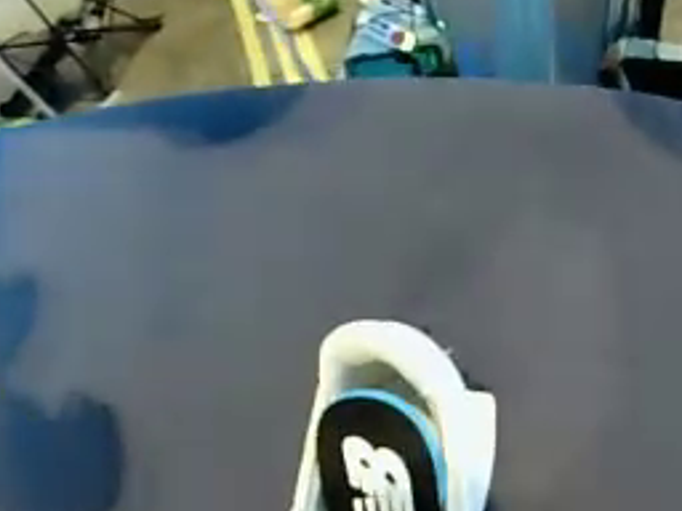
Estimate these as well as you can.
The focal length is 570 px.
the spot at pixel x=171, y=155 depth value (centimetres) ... 48.6
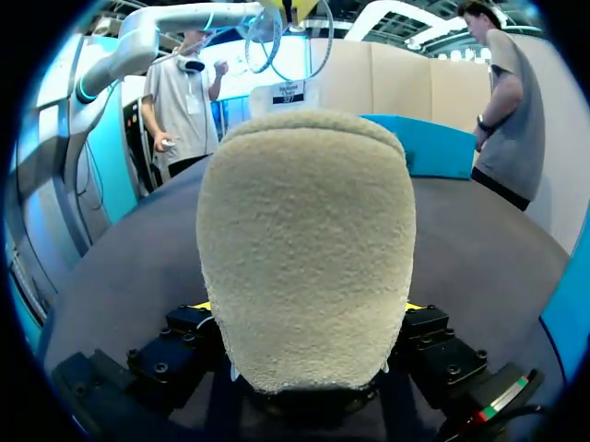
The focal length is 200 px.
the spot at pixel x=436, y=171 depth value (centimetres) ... 40.8
